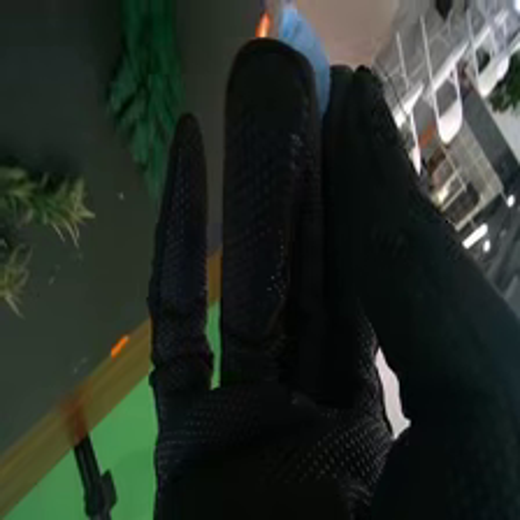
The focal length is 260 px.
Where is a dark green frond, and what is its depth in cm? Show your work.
Pixel: (145, 87)
Opposite edges: (110, 99), (179, 99)
Size in the image = 179 - 110 = 69 px
True size ≈ 3.8 cm
Depth = focal length × true size / size in the image = 260 × 3.8 / 69 = 14.3 cm
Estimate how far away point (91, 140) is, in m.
0.15
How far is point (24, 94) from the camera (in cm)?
11.8
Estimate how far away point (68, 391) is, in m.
0.28
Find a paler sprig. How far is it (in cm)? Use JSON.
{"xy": [38, 207], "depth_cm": 14.1}
